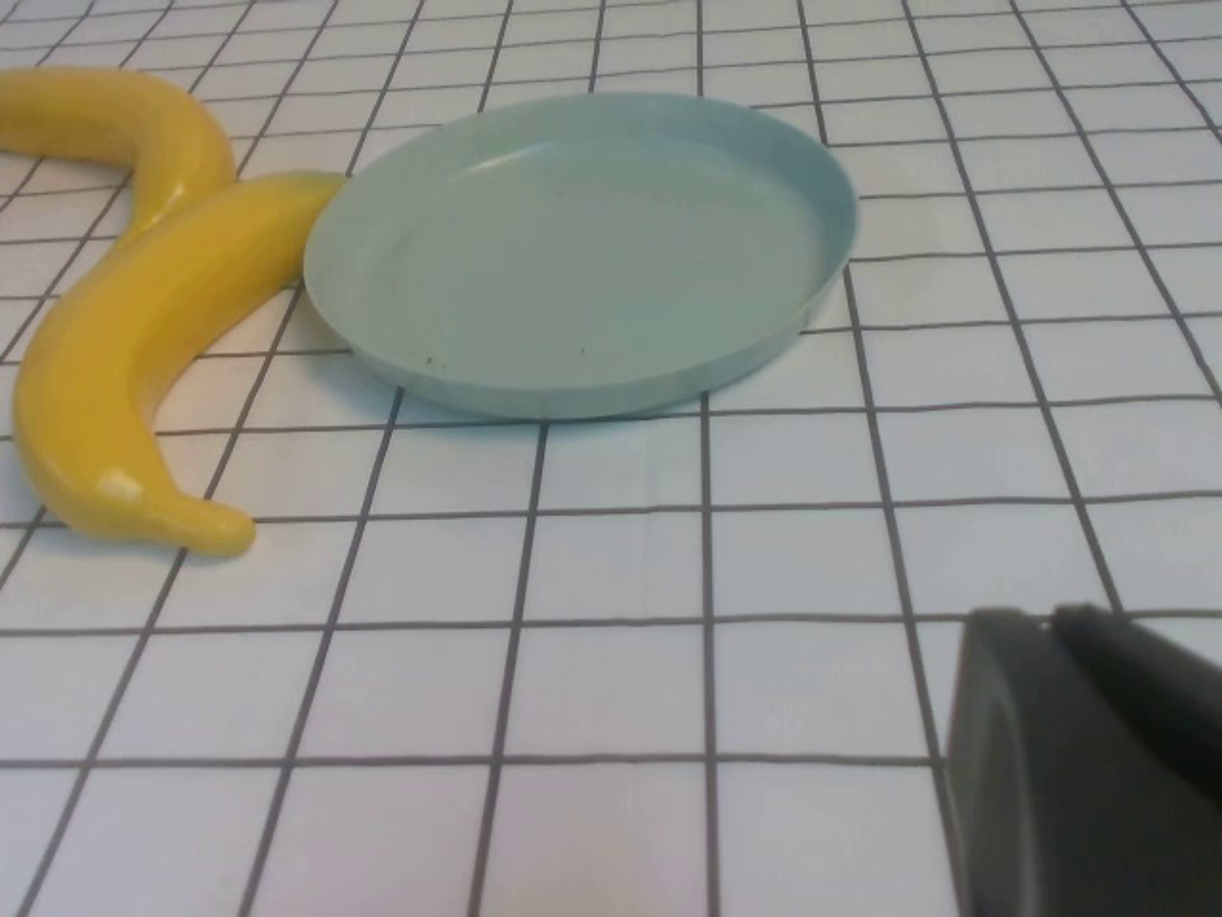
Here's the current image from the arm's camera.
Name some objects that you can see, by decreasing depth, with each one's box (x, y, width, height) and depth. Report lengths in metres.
1. yellow banana: [0, 67, 235, 179]; 0.423 m
2. light green plate: [306, 94, 551, 324]; 0.405 m
3. yellow banana: [13, 172, 331, 382]; 0.322 m

